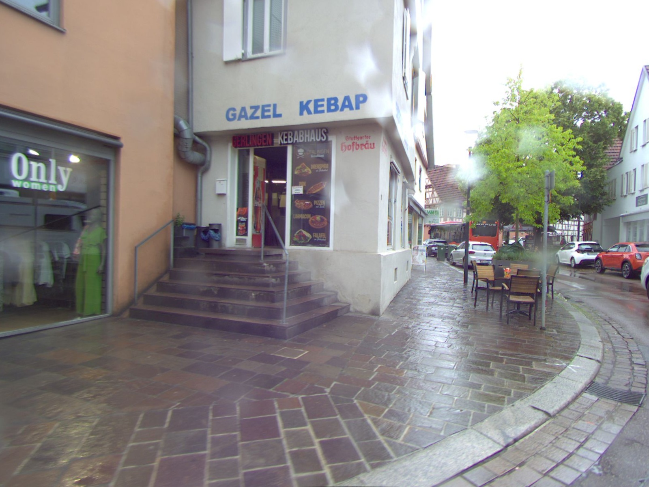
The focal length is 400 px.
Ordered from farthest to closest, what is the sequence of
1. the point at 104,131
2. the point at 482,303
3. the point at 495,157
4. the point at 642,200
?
the point at 642,200 → the point at 495,157 → the point at 482,303 → the point at 104,131

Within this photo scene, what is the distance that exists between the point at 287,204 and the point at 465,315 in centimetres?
403

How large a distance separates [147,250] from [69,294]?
1.79 metres

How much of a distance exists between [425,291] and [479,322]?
3.26 metres

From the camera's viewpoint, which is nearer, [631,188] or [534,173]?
[534,173]

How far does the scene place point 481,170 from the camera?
35.0 ft

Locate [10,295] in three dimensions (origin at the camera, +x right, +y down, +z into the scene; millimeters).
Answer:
(-5380, 862, 7270)

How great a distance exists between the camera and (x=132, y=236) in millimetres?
7133

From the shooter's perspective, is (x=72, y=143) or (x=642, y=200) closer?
(x=72, y=143)

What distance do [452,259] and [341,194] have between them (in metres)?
16.8

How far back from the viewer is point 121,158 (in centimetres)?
686

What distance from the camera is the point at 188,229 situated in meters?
8.63

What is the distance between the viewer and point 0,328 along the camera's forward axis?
7094 millimetres

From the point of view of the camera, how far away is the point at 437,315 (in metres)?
7.06

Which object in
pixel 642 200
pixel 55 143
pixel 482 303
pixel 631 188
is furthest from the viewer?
pixel 631 188

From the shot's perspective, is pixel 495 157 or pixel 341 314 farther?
pixel 495 157

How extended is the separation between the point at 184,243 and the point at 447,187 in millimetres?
47256

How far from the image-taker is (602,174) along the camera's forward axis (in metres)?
25.7

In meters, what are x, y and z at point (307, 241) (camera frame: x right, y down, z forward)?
(-0.33, -0.04, 7.91)

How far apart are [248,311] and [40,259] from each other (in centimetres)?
422

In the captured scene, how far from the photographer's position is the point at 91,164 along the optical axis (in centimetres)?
1045

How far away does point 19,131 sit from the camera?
5.65 m

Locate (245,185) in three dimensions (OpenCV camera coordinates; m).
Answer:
(-1.70, -1.20, 8.78)
